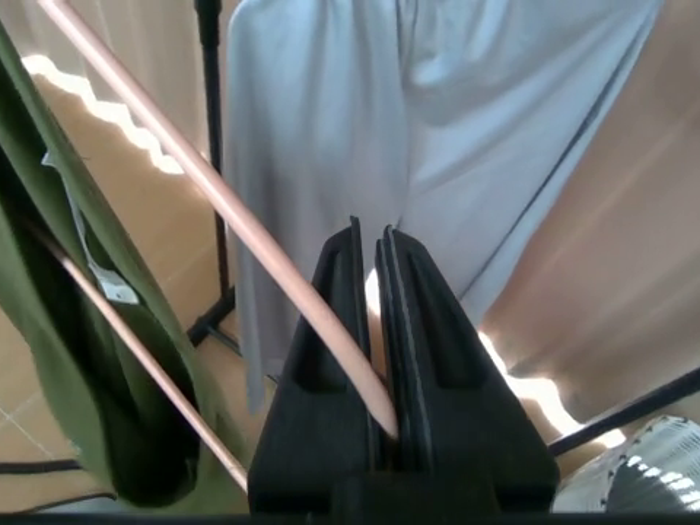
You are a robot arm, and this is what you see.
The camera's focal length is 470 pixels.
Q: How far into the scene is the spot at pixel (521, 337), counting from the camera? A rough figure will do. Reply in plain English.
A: The camera is 105 cm from the spot at pixel (521, 337).
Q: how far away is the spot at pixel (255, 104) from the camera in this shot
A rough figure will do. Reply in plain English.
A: Somewhere near 41 cm.
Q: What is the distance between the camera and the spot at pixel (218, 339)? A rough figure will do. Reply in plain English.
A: 117 cm, roughly.
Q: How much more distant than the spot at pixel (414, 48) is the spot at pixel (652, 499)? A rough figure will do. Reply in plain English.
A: 43 cm more distance.
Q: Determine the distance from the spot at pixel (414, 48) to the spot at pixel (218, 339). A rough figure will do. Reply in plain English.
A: 94 cm or so.
